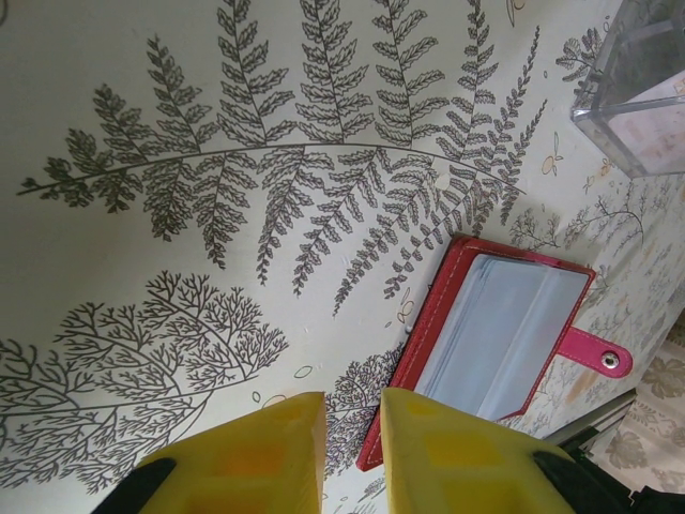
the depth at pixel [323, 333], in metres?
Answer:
roughly 0.130 m
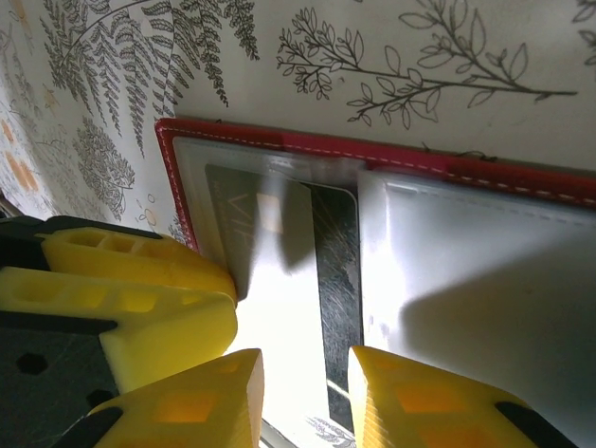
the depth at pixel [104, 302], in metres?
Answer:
roughly 0.096 m
